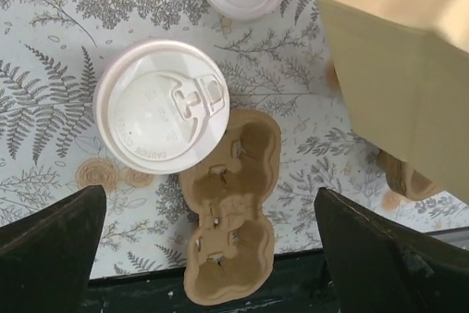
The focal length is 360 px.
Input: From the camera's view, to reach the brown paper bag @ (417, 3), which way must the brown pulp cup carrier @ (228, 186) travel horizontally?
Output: right
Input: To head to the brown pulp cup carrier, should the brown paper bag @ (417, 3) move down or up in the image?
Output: down
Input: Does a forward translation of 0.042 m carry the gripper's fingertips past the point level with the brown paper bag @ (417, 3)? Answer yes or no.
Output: no
